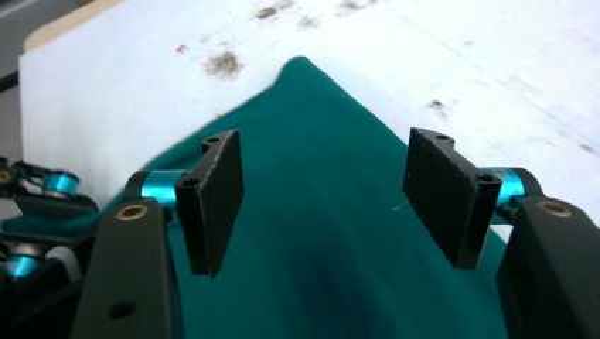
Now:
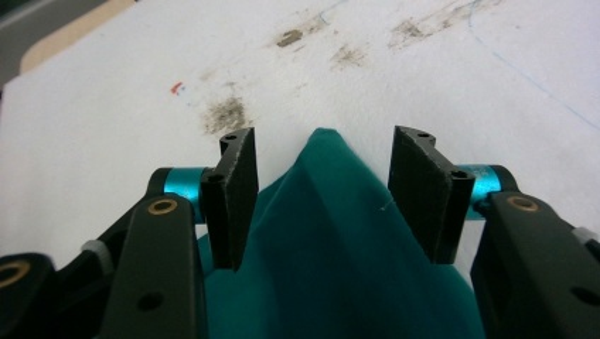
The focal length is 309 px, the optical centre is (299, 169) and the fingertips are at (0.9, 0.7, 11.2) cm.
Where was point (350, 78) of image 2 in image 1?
[311, 35]
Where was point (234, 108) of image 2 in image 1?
[228, 57]
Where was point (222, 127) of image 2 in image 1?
[220, 70]
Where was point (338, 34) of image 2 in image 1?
[301, 9]
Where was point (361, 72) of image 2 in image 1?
[319, 31]
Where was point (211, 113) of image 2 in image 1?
[211, 62]
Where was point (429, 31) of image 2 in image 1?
[362, 5]
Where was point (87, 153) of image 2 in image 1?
[110, 95]
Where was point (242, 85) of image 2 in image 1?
[233, 43]
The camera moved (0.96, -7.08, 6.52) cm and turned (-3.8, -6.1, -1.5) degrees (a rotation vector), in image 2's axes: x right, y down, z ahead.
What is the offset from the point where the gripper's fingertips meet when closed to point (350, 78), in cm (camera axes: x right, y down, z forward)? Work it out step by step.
Match in image 1: (311, 35)
Lens distortion: small
Corrected for the turn = (311, 35) rotated by (3.8, 6.1, 1.5) degrees = (349, 9)
Parallax in y = 9 − 78 = -69 px
Pixels from centre = 9 − 169 = -160 px
Depth = (focal length × move down − pixels from centre × move ahead) / parallax = (309 × (-7.08) − (-160) × 6.52) / (-69) = (-2187.72 − (-1043.2)) / (-69) = -1144.52 / (-69) = 16.6 cm
Right of the camera = (x − centre x) × depth / focal length = (350 − 299) × 16.6 / 309 = 2.7 cm
Down from the camera = (y − centre y) × depth / focal length = (78 − 169) × 16.6 / 309 = -4.9 cm
Offset = (right, down, depth) − fingertips = (2.7, -4.9, 16.6) − (0.9, 0.7, 11.2) = (1.8, -5.6, 5.4) cm
Would closing now pinch that exact spot? no
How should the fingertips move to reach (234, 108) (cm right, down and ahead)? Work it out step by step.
Match in image 1: (228, 57)
Lens distortion: small
Corrected for the turn = (228, 57) rotated by (3.8, 6.1, 1.5) degrees = (264, 34)
Parallax in y = 34 − 108 = -74 px
Pixels from centre = 34 − 169 = -135 px
Depth = (focal length × move down − pixels from centre × move ahead) / parallax = (309 × (-7.08) − (-135) × 6.52) / (-74) = (-2187.72 − (-880.2)) / (-74) = -1307.52 / (-74) = 17.7 cm
Right of the camera = (x − centre x) × depth / focal length = (234 − 299) × 17.7 / 309 = -3.7 cm
Down from the camera = (y − centre y) × depth / focal length = (108 − 169) × 17.7 / 309 = -3.5 cm
Offset = (right, down, depth) − fingertips = (-3.7, -3.5, 17.7) − (0.9, 0.7, 11.2) = (-4.6, -4.2, 6.5) cm
Would closing now pinch that exact spot? no
